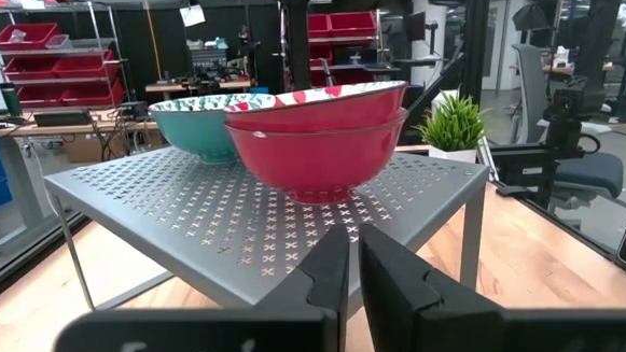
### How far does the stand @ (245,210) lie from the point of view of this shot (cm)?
Roughly 22.4 cm

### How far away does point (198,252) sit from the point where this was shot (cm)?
Roughly 17.8 cm

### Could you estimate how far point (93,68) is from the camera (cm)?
Roughly 430.7 cm

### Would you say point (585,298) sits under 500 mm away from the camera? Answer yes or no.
Yes

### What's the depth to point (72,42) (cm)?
Roughly 430.5 cm

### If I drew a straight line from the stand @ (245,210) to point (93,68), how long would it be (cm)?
Roughly 503.4 cm

